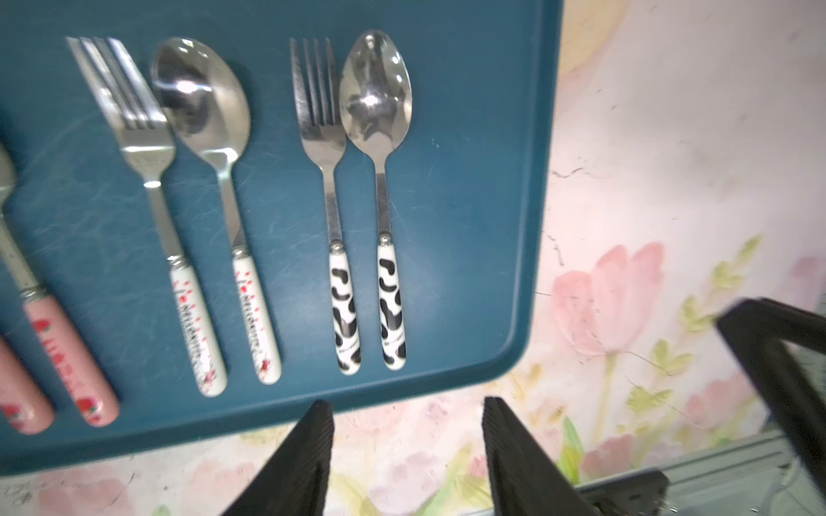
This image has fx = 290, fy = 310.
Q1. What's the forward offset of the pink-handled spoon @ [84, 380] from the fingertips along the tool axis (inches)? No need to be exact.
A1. About 2 in

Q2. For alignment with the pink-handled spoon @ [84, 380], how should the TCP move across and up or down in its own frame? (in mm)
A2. Left by 175 mm, down by 40 mm

